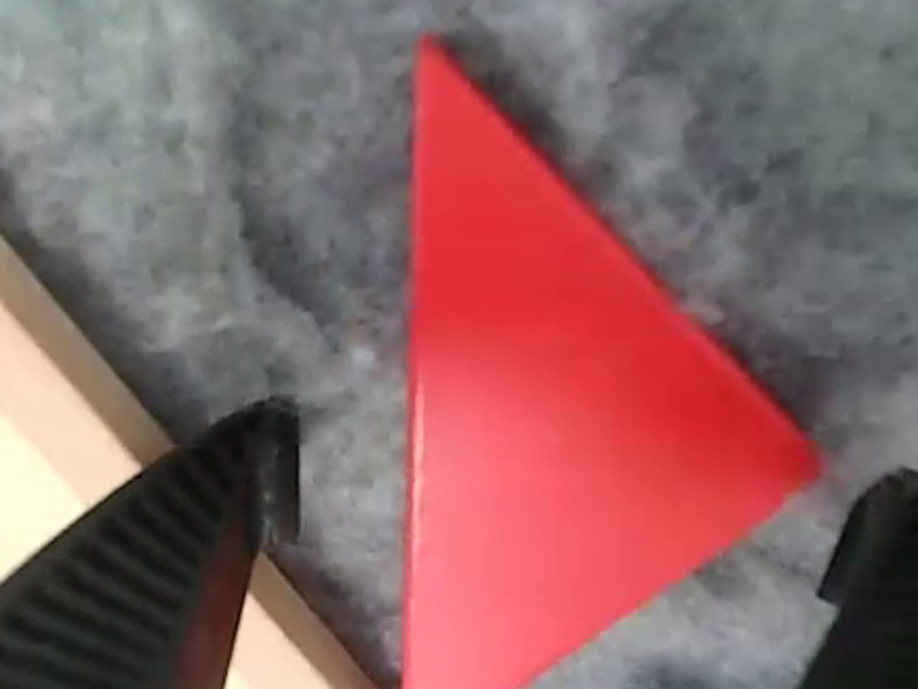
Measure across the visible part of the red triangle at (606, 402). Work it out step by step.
Actual size: about 4.2 cm
Endpoints: (409, 399), (779, 406)
Apparent size = sqrt((779 - 409)^2 + (406 - 399)^2) = 370 px
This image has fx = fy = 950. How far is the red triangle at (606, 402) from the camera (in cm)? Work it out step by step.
Depth = focal length * actual size / apparent size = 950 * 4.2 / 370 = 10.8 cm
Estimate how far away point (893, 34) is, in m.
0.097
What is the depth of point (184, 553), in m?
0.095
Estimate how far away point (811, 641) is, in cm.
13.0
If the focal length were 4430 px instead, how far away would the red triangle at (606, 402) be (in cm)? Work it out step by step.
Depth = focal length * actual size / apparent size = 4430 * 4.2 / 370 = 50.3 cm
